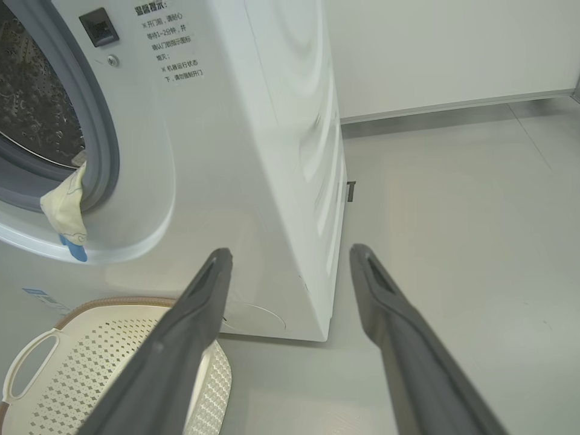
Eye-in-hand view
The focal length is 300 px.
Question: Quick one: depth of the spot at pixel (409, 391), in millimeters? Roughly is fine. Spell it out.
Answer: sixty millimetres

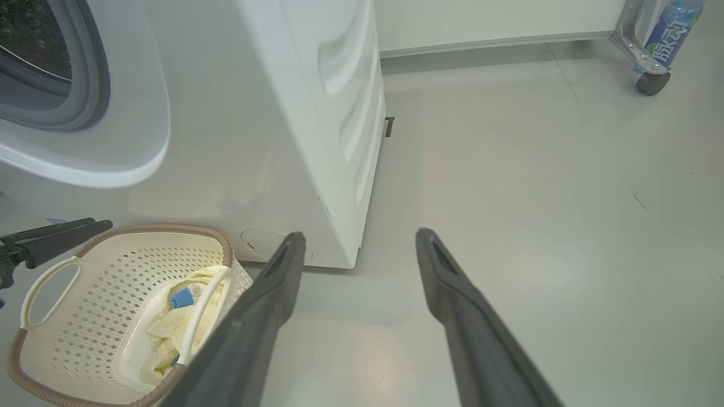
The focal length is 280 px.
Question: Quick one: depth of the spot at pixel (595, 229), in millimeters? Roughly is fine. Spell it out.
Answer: four hundred twenty-two millimetres

